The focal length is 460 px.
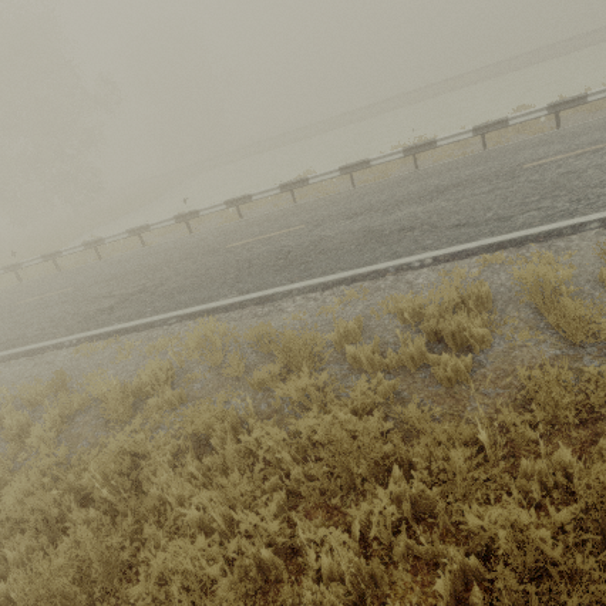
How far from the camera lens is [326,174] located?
577 inches

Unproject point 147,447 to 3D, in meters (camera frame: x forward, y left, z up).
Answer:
(5.58, 1.95, -1.79)

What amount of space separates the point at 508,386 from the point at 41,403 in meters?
6.96

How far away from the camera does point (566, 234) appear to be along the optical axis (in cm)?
739

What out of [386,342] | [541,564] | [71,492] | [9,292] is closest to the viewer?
[541,564]

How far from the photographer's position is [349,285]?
812 cm

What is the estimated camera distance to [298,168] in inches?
1126

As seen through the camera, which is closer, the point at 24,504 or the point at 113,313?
the point at 24,504

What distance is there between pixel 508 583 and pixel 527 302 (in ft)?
12.7

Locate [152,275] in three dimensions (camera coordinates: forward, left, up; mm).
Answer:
(11902, 4041, 759)

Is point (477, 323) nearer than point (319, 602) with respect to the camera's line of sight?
No

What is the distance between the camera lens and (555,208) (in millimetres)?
8089

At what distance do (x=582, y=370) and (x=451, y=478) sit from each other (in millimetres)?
1964

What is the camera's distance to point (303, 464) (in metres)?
4.72

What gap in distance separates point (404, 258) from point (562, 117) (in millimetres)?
11350

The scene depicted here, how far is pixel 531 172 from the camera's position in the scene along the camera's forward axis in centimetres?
1005

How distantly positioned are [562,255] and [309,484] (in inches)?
205

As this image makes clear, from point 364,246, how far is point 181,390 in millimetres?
4763

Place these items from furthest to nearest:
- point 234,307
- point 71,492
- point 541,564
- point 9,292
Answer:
point 9,292 → point 234,307 → point 71,492 → point 541,564

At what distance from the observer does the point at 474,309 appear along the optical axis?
5.76 metres

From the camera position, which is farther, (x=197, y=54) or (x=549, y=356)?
(x=197, y=54)
